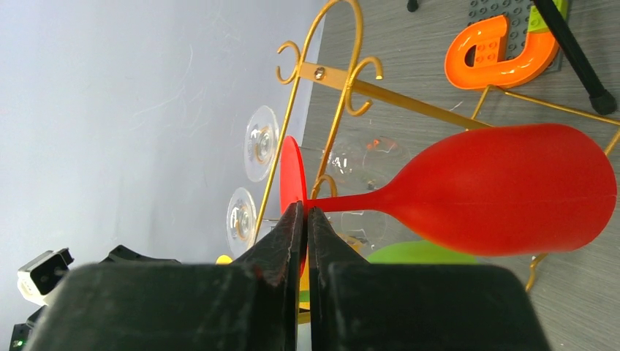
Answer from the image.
What depth does the camera see the spot at (92, 283) at (centimeters)?
Answer: 3.3 cm
Does the camera see the spot at (405, 324) from a shorter distance than the spot at (186, 19)?
Answer: Yes
distance the spot at (431, 158) and the spot at (92, 283)
Give it in centimeters.
Answer: 17.2 cm
Depth to the spot at (566, 209), please. Give it in centimeters.
Answer: 16.0 cm
Which of the spot at (170, 23) or the spot at (461, 190) is the shorter distance from the camera?
Answer: The spot at (461, 190)
Depth estimate for the spot at (431, 158), please. Give it in centimeters.
Answer: 17.8 cm
Measure the spot at (405, 324) to the spot at (461, 190), straight line. Give it in centimeters.
Answer: 14.8 cm
I'd like to know the distance between the spot at (186, 19) and the spot at (170, 23). Give it in centimeters.
Answer: 3.6 cm
